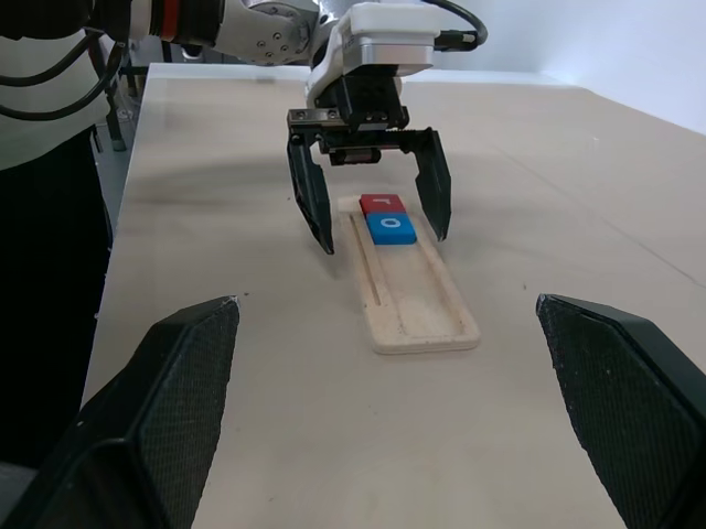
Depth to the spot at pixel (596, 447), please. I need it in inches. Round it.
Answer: Roughly 3 inches.
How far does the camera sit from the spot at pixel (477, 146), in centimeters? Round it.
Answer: About 48 centimeters from the camera.
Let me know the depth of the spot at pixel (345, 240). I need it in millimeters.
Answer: About 298 millimeters from the camera.
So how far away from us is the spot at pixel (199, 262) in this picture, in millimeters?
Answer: Roughly 274 millimeters from the viewpoint.
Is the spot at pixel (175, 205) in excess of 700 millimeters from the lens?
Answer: no
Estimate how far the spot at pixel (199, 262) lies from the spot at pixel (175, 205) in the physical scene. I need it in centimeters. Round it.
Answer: About 8 centimeters, straight-line.
